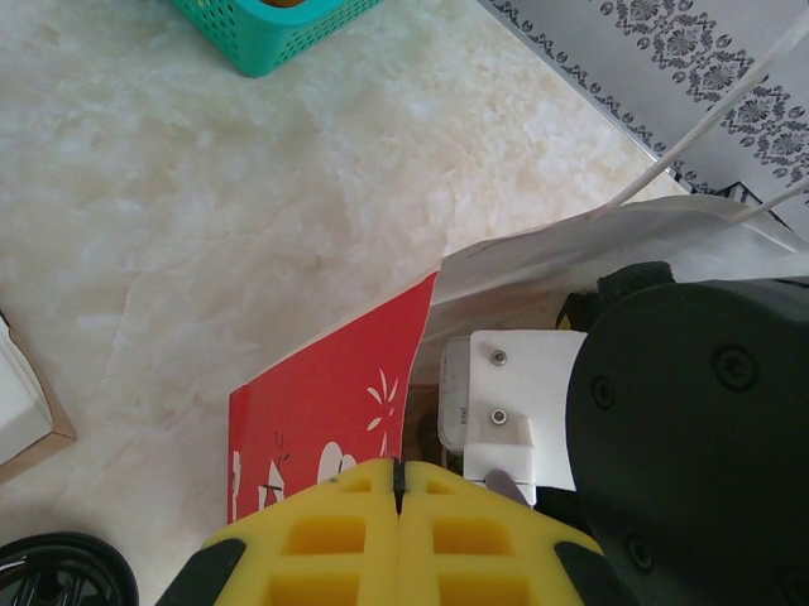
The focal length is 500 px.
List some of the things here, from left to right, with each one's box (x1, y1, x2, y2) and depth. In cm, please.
1. black round object: [0, 533, 139, 606], 25.9 cm
2. white cardboard box: [0, 317, 75, 482], 25.7 cm
3. black round object: [566, 279, 809, 606], 7.2 cm

